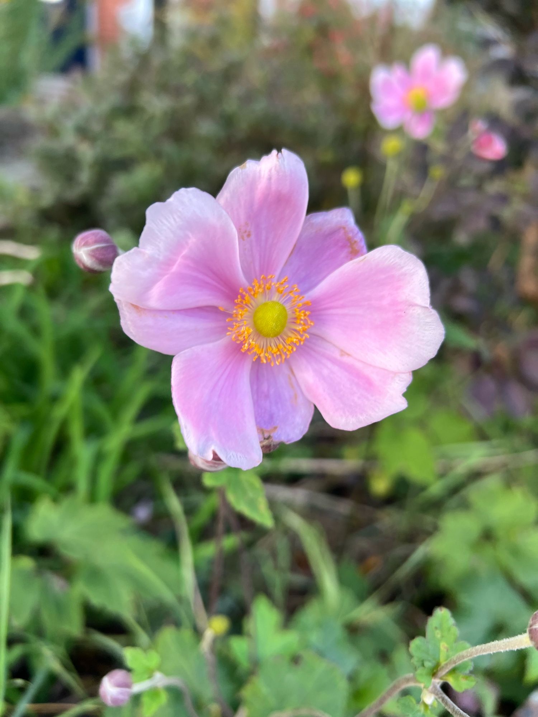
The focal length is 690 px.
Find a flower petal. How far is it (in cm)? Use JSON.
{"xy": [378, 310], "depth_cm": 14.6}
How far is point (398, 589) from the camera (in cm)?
28.2
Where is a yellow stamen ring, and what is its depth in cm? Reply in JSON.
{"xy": [269, 319], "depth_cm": 14.9}
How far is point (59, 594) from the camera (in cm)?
20.5
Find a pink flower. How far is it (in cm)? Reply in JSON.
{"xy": [271, 313], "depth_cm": 14.9}
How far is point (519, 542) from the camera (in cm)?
24.7
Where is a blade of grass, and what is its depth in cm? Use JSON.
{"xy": [184, 553], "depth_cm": 22.8}
